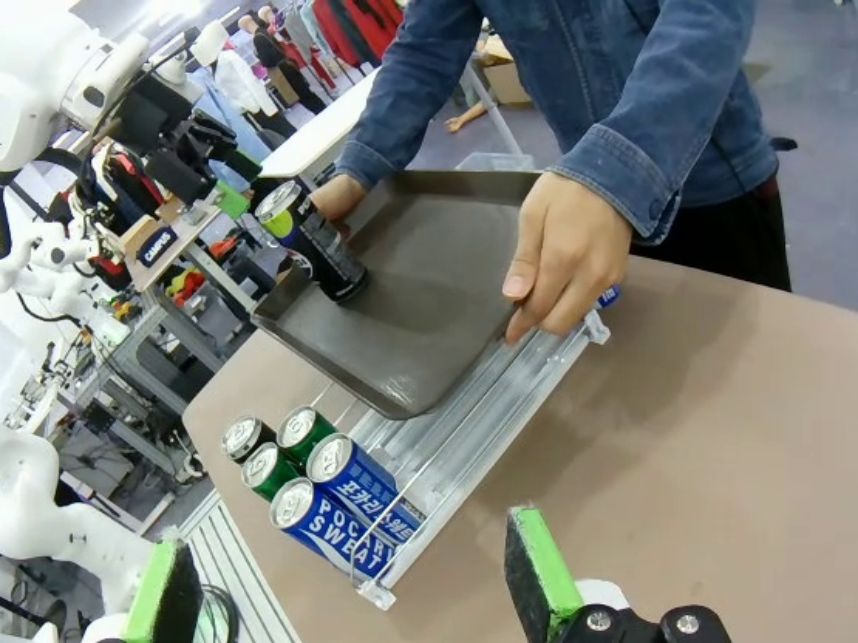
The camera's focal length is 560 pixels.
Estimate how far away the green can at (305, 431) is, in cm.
56.0
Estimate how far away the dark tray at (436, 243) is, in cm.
56.2
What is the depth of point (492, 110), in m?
2.438
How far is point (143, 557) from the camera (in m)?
0.954
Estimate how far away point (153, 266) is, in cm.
225.8
